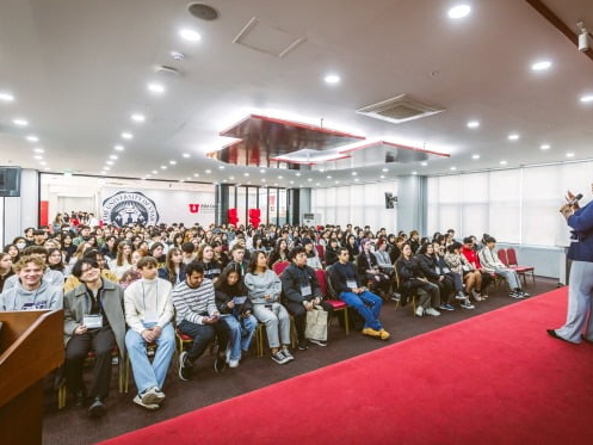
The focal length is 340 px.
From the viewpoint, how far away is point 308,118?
19.1 feet

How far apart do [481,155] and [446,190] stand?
13.5 feet

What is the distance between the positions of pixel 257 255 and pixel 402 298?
119 inches

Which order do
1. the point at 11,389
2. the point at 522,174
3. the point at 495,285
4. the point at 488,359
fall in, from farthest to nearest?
the point at 522,174
the point at 495,285
the point at 488,359
the point at 11,389

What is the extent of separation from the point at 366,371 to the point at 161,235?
825cm

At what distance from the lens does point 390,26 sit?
2864mm

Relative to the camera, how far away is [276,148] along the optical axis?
777cm

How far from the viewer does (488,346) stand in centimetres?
290

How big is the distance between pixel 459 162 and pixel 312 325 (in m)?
8.03

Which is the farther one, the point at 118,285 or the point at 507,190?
the point at 507,190

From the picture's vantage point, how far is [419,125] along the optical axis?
6056 millimetres

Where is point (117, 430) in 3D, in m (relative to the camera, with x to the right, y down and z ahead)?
(-1.34, 1.56, 2.72)

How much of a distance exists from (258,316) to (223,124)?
12.9 feet

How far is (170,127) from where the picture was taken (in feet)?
22.4

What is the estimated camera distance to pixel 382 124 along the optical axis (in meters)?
6.03

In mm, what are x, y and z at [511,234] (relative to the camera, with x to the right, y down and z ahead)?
(7260, 402, 10789)

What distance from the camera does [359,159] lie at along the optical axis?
943cm

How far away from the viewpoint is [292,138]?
22.1 feet

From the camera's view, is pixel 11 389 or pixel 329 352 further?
pixel 329 352

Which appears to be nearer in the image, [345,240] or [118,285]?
[118,285]

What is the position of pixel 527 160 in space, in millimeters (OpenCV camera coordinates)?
(6826, -1828, 9320)

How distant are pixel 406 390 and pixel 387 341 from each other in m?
2.30

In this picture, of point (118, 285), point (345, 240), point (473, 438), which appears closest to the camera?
point (473, 438)
